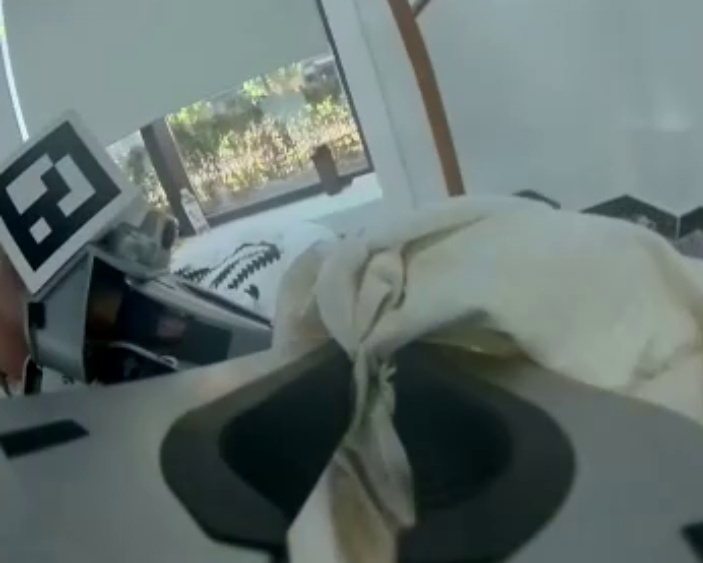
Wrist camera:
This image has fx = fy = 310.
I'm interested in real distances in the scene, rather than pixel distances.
- What distance separates the spot at pixel (173, 311) from the spot at pixel (340, 314)? No need to be exact.
- around 8cm
- From where the camera stands, is the spot at pixel (340, 314) or the spot at pixel (322, 127) closer?
- the spot at pixel (340, 314)
- Relative to the spot at pixel (173, 311), how far back does the spot at pixel (187, 3) sit? No need to be exact.
- around 64cm
- The spot at pixel (403, 15) — depth? No need to be exact.
- around 35cm
- Find the real distance, not the image one, between the spot at pixel (187, 3) and the spot at pixel (322, 127). No need to be exact.
- around 75cm
- What is the distance between the camera and the spot at pixel (175, 13)? No need to be exact.
- around 80cm
